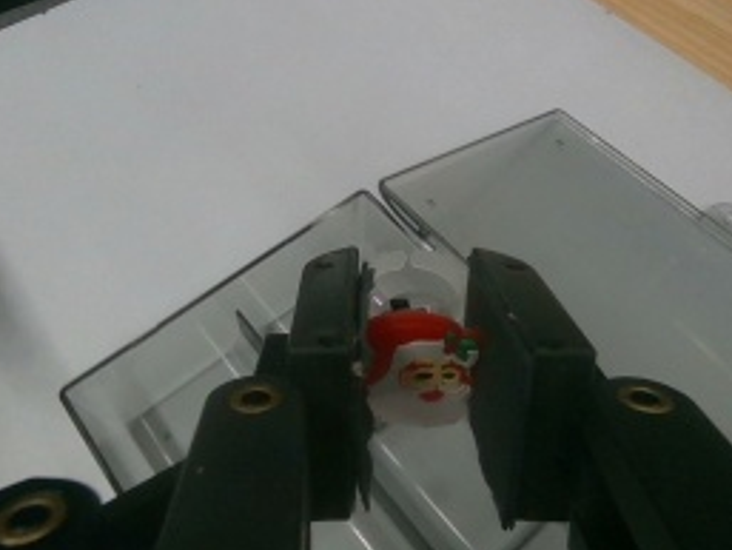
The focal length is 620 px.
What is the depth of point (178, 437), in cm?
22.4
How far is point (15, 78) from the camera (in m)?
0.324
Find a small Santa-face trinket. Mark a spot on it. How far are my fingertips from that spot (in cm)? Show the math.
Where the fingertips would meet: at (401, 306), depth ~ 11.2 cm
Small Santa-face trinket: at (422, 349), depth ~ 8.7 cm
Ahead = object depth - fingertip depth = 8.7 - 11.2 = -2.5 cm
Right of the fingertips ~ 0.1 cm
Down from the fingertips ~ 0.5 cm
Total distance = sqrt(ahead**2 + right**2 + down**2) = sqrt((-2.5)**2 + 0.1**2 + 0.5**2) = 2.6 cm
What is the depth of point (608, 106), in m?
0.307
